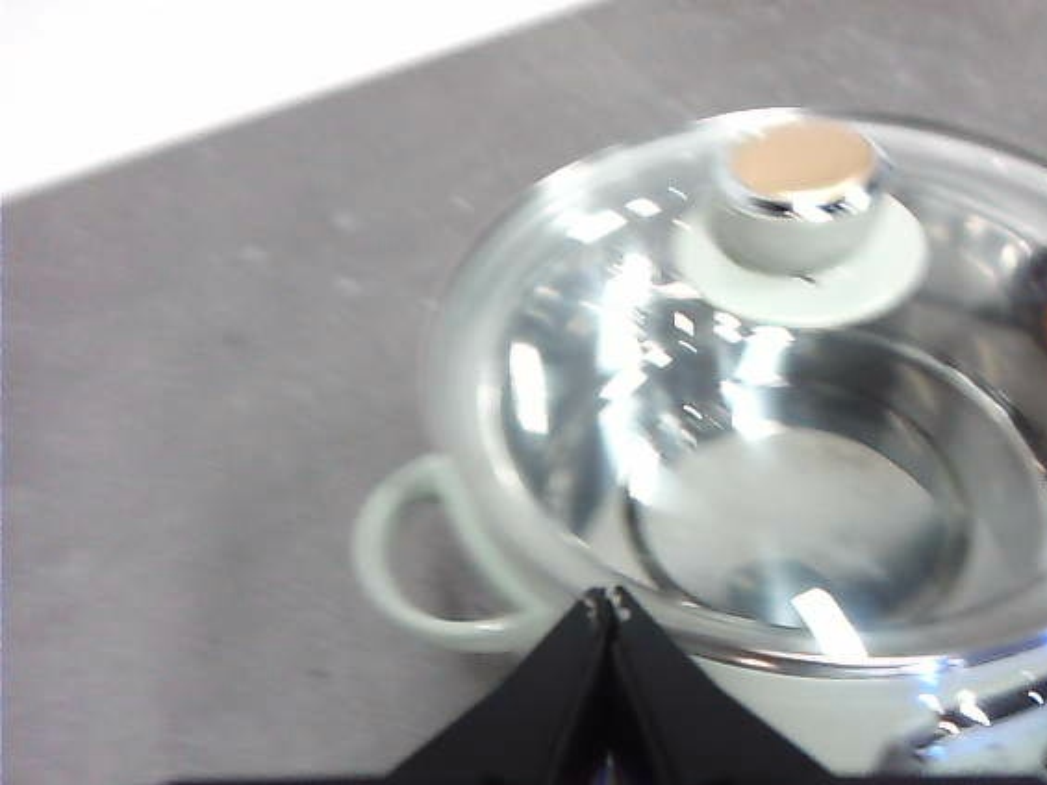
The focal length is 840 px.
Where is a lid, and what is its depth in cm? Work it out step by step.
Position in the image: (797, 306)
Edges: (807, 115), (807, 658)
Size in pixels = 658 - 115 = 543 px
True size ≈ 15.1 cm
Distance from the camera = focal length × true size / size in pixels = 840 × 15.1 / 543 = 23.4 cm
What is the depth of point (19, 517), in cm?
45.3
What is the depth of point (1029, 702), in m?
0.209
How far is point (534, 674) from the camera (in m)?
0.100
